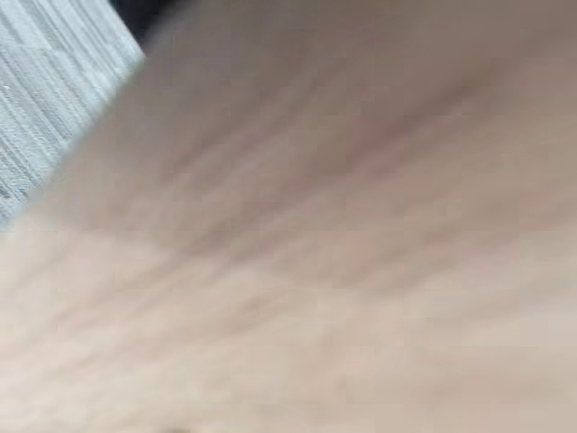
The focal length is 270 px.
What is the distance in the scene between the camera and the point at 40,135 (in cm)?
69.3

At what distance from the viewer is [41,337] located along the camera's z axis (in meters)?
0.04

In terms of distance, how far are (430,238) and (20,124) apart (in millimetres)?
973

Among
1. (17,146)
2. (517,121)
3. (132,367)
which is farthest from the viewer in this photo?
(17,146)

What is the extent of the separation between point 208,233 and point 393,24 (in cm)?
2.1

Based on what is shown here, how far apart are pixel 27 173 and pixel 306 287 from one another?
88.7 cm

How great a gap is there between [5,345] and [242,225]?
6.7cm

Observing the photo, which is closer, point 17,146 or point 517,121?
point 517,121

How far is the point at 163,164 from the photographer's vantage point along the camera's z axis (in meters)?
0.03

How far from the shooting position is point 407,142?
1.8 cm

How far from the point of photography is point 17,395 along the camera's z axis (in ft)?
0.19

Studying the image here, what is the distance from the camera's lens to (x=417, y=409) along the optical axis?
0.02 metres

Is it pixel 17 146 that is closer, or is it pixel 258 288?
pixel 258 288

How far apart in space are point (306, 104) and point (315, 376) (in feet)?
0.09

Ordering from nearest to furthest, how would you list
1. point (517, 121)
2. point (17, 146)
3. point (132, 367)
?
point (517, 121), point (132, 367), point (17, 146)

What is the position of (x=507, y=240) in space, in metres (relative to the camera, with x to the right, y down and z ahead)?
(0.013, 0.001, 0.017)

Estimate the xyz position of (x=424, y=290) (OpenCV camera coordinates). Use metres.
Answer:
(0.009, 0.005, 0.020)

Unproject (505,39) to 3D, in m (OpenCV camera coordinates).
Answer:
(0.012, -0.010, 0.015)

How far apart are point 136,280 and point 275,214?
0.77 inches

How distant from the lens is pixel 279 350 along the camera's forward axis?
0.03 meters

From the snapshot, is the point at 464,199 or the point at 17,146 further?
the point at 17,146

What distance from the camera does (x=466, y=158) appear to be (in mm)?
17

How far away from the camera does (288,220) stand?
23mm
